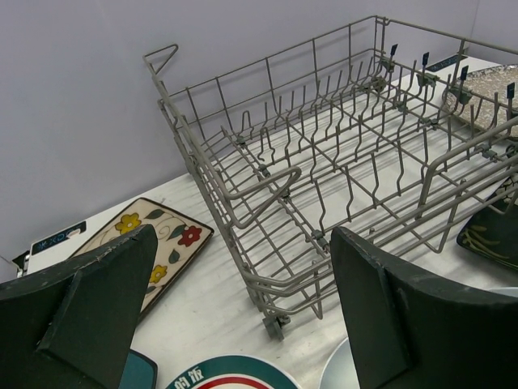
forward gap from the jaw tips along the approach axis to the cream floral plate at 182,235: 210 millimetres
the cream floral plate at 182,235 left or right of hand: left
